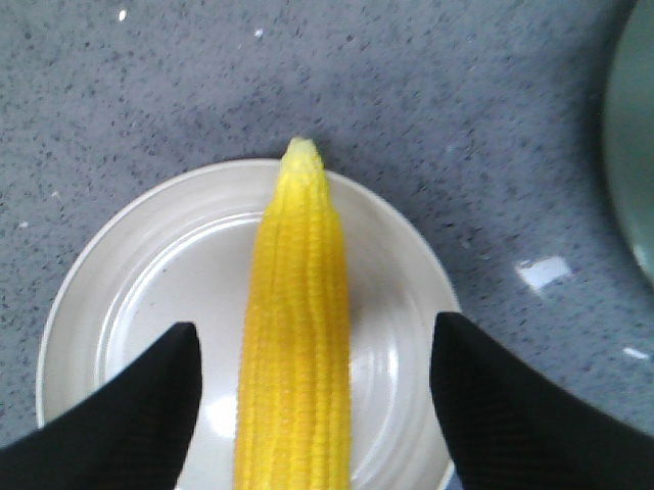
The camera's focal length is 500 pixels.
[request] How far would the fingers have to move in a straight line to touch the pale plate at column 169, row 262? (in cm)
[reply] About 15.4 cm
